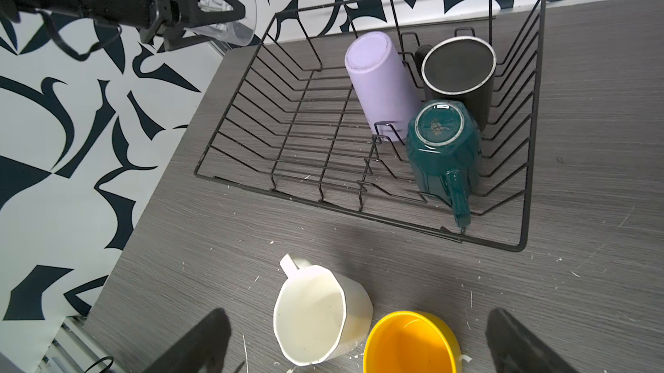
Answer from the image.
Q1. Suppose someone exchanges the positions of the dark-green mug at (443, 131) and the white mug at (324, 309); where would the dark-green mug at (443, 131) sit relative to the white mug at (324, 309) in the photo, left or right?
A1. left

Q2. If you pan a magnifier upward starting at the photo's bottom edge, which of the yellow mug at (412, 357) or the dark-green mug at (443, 131) does it pass over first?
A2. the yellow mug

Q3. Would a hand coming straight in from the right edge of the frame pass the white mug at (324, 309)'s horizontal position before reaching the dark-green mug at (443, 131)'s?
A3. no

